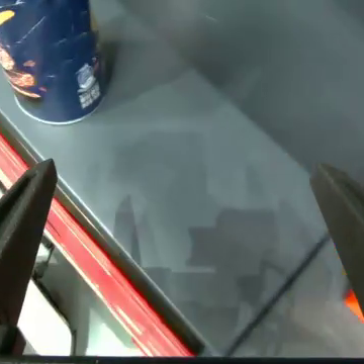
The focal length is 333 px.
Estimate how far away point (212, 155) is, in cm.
24.4
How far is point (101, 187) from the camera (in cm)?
22.6
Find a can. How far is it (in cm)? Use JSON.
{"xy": [42, 51], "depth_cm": 17.4}
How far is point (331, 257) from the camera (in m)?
0.226
